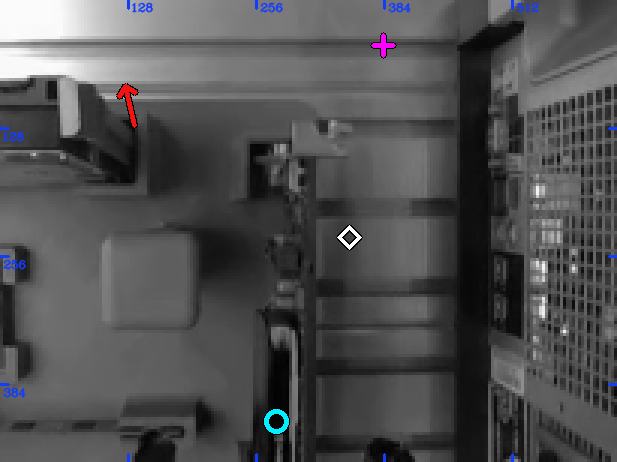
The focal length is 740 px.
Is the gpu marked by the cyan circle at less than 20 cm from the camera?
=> no
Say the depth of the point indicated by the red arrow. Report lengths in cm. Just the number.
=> 35.7
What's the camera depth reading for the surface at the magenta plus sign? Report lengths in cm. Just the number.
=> 37.1
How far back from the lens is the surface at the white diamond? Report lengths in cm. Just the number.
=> 37.2
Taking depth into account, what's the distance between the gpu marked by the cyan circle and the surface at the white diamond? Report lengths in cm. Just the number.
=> 11.6
